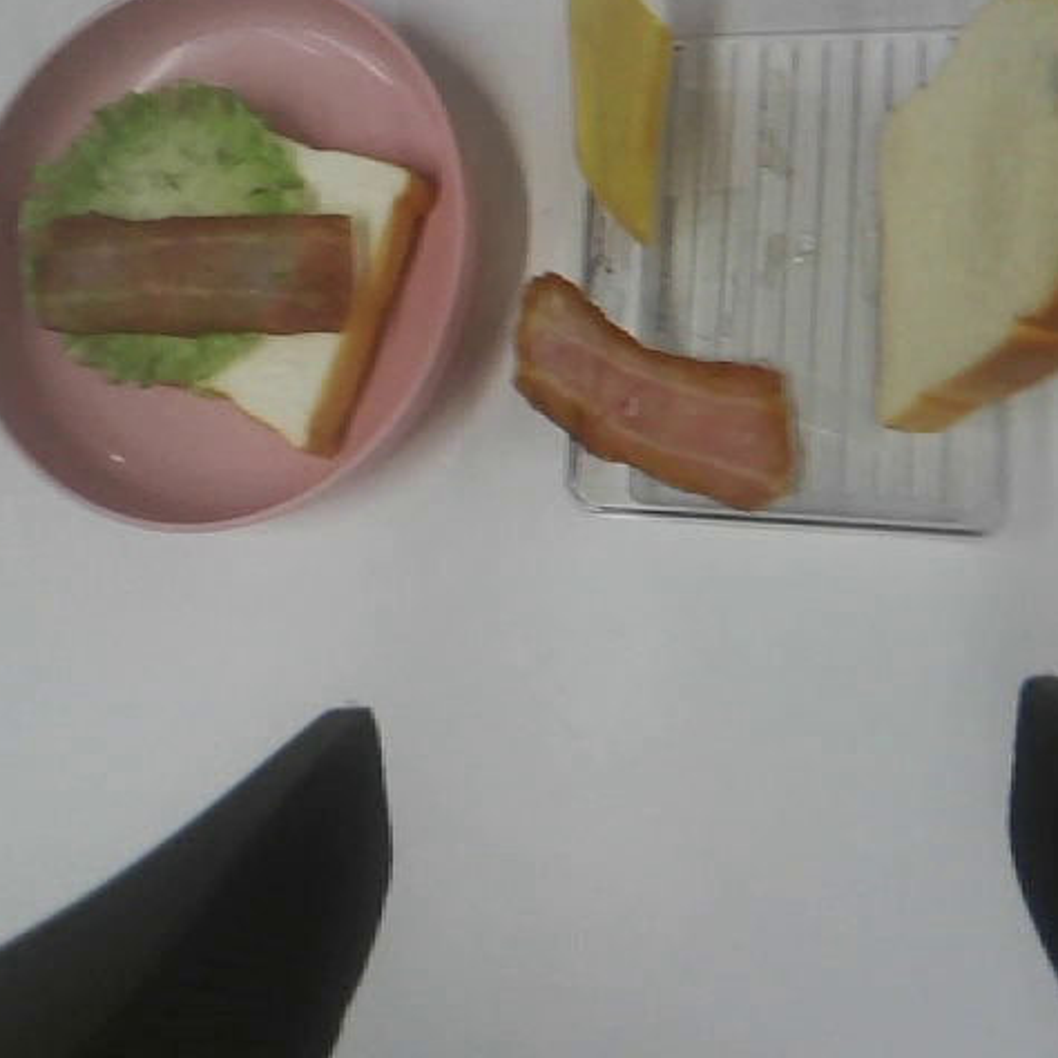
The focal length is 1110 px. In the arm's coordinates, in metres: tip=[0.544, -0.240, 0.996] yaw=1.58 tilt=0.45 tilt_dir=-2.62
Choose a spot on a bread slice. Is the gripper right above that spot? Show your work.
Bread slice: pixel (1027, 166)
Going straight down, the gripper lands at: (838, 597)
Error right in the picture ≈ 0.052 m
Error up in the picture ≈ 0.113 m
Picture right, in the arm's axes = (cos(yaw), sin(yaw)) = (cos(1.58), sin(1.58)) = (-0.009, 1.000)
Picture up, in the arm's axes = (-sin(yaw), cos(yaw)) = (-1.000, -0.009)
Move = error right · picture right + error up · picture up = 0.052 · (-0.009, 1.000) + 0.113 · (-1.000, -0.009) = (-0.113, 0.051) m
New position = tip + move = (0.544, -0.240) + (-0.113, 0.051) = (0.431, -0.189) m
Distance to move = √((-0.113)² + 0.051²) = 0.124 m
Lined up (within 0.02 m)? 0.124 ≥ 0.02, so no
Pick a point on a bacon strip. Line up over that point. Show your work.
Bacon strip: pixel (175, 275)
Going straight down, the gripper lands at: (838, 597)
Error right in the picture ≈ -0.234 m
Error up in the picture ≈ 0.113 m
Picture right, in the arm's axes = (cos(yaw), sin(yaw)) = (cos(1.58), sin(1.58)) = (-0.009, 1.000)
Picture up, in the arm's axes = (-sin(yaw), cos(yaw)) = (-1.000, -0.009)
Move = error right · picture right + error up · picture up = -0.234 · (-0.009, 1.000) + 0.113 · (-1.000, -0.009) = (-0.111, -0.235) m
New position = tip + move = (0.544, -0.240) + (-0.111, -0.235) = (0.433, -0.475) m
Distance to move = √((-0.111)² + (-0.235)²) = 0.260 m
Lined up before moving (within 0.02 m)? 0.260 ≥ 0.02, so no
